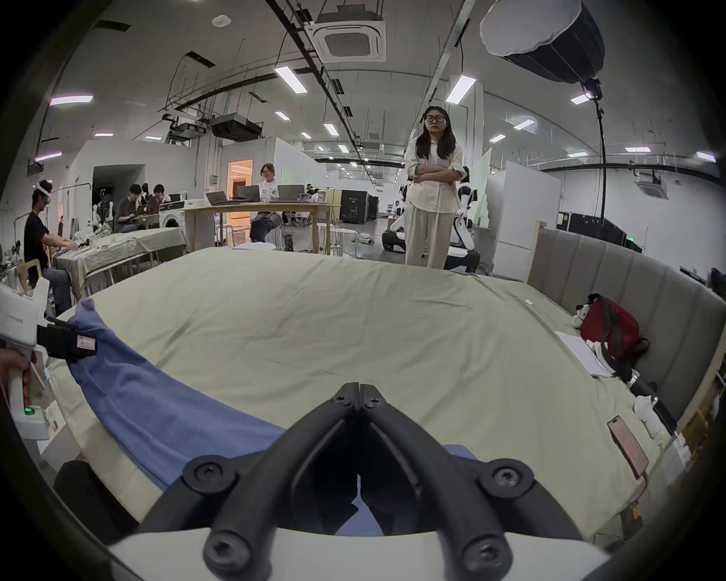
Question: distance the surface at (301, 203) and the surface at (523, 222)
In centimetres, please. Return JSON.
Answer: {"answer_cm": 293.9}

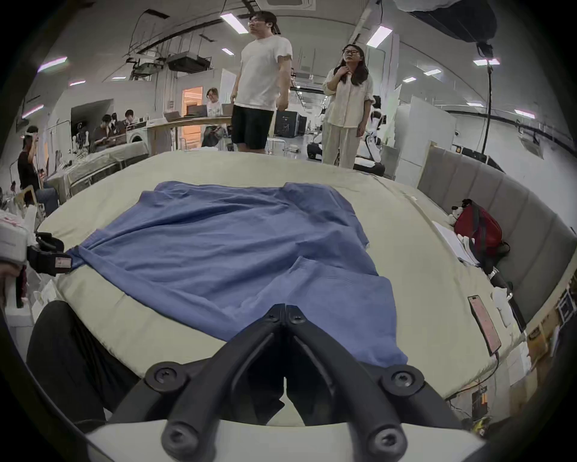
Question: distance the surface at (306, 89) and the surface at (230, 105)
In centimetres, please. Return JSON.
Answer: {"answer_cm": 669.6}

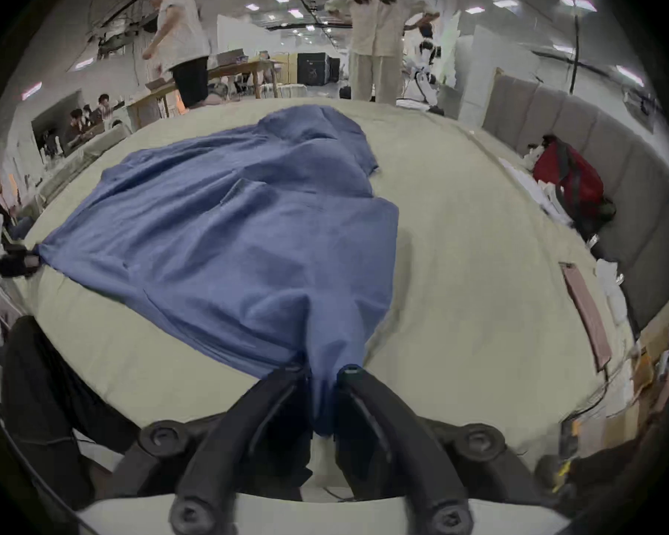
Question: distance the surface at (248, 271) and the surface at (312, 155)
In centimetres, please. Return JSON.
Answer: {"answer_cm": 15.0}

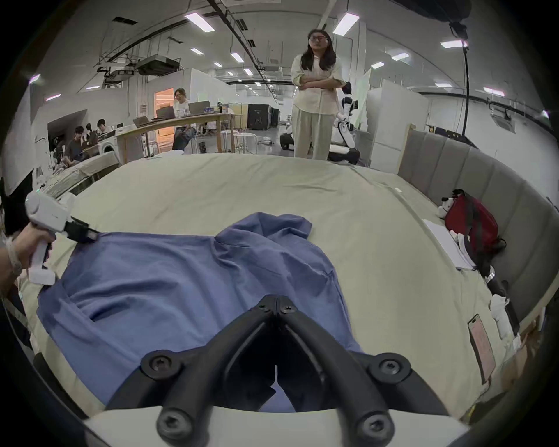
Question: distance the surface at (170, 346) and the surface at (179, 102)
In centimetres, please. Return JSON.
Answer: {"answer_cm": 312.0}

